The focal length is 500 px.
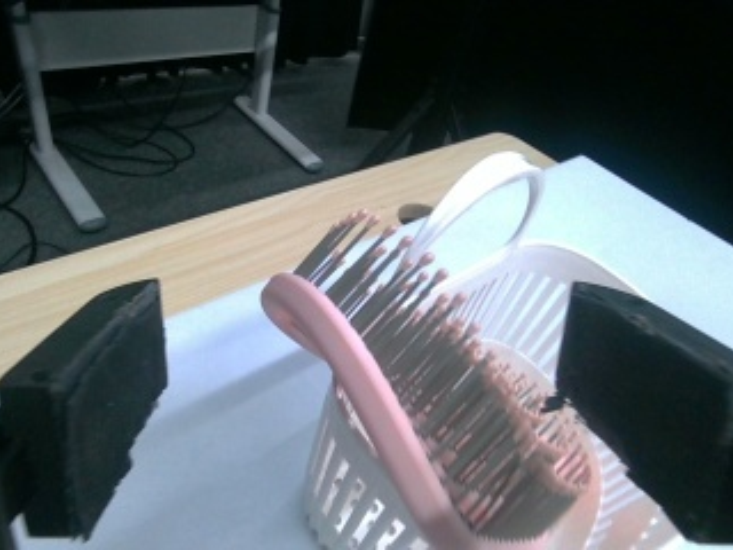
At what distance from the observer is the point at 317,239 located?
399 millimetres

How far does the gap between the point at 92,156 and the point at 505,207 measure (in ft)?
4.503

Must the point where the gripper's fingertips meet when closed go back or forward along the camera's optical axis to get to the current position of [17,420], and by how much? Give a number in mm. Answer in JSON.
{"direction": "back", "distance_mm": 57}

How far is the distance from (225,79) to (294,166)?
626mm

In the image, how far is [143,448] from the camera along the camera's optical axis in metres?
0.227

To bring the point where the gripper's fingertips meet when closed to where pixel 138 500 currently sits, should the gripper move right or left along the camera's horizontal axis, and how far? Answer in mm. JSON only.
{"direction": "left", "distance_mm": 100}

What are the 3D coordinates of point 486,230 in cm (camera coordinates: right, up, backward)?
(10.0, 3.8, -43.4)

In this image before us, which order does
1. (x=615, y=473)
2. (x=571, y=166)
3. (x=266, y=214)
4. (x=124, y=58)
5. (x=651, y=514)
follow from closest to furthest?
(x=651, y=514) < (x=615, y=473) < (x=266, y=214) < (x=571, y=166) < (x=124, y=58)

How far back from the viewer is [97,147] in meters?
1.451

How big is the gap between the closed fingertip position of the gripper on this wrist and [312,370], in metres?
0.178

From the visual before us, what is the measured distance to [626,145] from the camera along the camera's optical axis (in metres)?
1.229

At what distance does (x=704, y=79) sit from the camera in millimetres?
1073

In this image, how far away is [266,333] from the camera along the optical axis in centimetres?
29.2

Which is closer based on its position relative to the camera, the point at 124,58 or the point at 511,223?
the point at 511,223

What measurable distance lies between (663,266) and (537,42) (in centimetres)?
109.3

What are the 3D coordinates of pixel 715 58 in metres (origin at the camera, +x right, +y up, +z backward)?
(0.689, 0.430, -1.053)

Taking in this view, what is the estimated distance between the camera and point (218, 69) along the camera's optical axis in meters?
1.967

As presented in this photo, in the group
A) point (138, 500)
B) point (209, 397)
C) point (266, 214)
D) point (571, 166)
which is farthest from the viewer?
point (571, 166)

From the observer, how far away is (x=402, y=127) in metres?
1.573

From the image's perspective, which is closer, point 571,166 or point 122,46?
point 571,166

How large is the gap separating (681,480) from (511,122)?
1511 millimetres

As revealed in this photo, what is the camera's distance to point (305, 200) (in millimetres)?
433

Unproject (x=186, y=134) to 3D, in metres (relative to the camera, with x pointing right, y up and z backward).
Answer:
(-0.607, 0.475, -1.622)

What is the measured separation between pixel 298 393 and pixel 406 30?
1.445 m

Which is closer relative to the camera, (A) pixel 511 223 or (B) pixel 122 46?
(A) pixel 511 223

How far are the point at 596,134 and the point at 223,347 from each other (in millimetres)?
1252

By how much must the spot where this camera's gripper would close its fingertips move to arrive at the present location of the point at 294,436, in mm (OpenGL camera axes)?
(-36, -75, -138)
